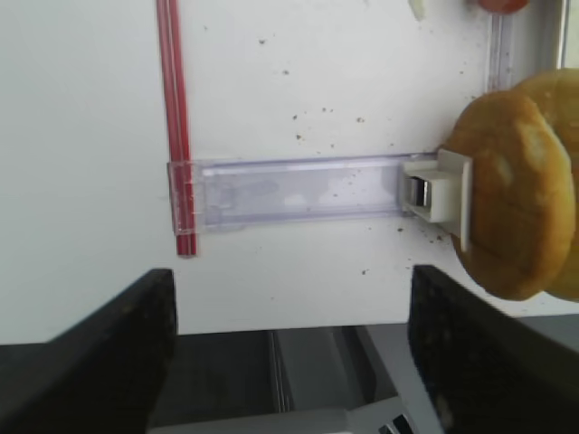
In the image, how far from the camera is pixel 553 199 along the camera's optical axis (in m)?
0.152

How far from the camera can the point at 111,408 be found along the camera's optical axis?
82mm

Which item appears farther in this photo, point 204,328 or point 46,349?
point 204,328

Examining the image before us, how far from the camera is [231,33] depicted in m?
0.221

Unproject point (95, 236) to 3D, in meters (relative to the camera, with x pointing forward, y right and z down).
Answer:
(0.239, -0.104, 0.022)

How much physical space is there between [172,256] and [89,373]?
0.174m

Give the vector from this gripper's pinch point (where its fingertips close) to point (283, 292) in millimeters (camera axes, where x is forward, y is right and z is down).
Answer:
(131, -5, 27)

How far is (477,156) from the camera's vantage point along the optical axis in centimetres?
19.2

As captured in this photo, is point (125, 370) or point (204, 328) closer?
point (125, 370)

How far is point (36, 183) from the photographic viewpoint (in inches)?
9.09

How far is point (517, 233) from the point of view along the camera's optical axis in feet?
0.549

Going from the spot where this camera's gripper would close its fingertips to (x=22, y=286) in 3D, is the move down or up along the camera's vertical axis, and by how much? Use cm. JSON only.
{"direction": "down", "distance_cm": 2.1}

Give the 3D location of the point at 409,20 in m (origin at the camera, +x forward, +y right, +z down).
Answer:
(0.224, 0.060, -0.088)

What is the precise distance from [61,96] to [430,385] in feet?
0.689

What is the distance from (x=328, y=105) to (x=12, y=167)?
0.165 metres

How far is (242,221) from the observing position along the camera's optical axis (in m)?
0.241

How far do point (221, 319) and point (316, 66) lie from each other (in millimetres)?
149

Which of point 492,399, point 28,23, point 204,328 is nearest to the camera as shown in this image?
point 492,399

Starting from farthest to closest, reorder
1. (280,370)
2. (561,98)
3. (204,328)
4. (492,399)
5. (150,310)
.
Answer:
1. (280,370)
2. (204,328)
3. (561,98)
4. (150,310)
5. (492,399)

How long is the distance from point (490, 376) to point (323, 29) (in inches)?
7.32

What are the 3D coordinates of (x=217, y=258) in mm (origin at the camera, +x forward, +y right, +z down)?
(246, -40, 34)

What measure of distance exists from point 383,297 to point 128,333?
7.52 inches

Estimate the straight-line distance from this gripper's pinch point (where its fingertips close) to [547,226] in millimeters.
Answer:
95

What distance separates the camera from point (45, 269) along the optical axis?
24.1 cm

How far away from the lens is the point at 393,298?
25.7 cm

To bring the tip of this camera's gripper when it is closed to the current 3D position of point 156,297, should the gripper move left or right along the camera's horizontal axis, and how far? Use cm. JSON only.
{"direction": "left", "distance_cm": 3.2}

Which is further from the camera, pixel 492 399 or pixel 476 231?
pixel 476 231
